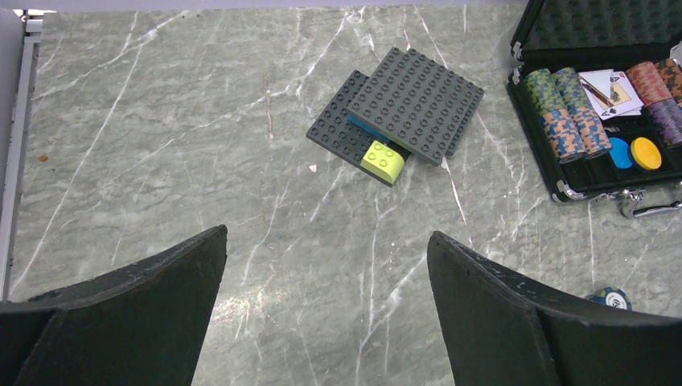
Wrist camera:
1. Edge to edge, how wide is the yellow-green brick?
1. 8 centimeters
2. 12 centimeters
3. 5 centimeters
3.
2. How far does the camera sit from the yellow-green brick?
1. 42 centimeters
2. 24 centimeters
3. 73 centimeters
1.
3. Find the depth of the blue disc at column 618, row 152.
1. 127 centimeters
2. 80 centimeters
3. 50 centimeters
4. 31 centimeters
3.
